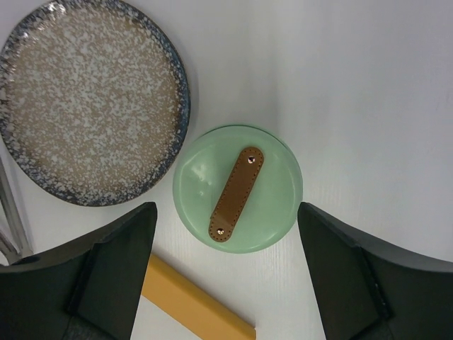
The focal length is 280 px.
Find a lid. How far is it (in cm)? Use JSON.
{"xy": [207, 163], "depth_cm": 21.9}
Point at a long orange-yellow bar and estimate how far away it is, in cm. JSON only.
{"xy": [167, 288], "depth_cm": 38.4}
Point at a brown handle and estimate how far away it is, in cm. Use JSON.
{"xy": [225, 215], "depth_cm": 20.4}
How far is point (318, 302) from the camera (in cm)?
11.6
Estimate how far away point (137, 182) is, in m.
0.382
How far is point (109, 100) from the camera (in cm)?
37.5
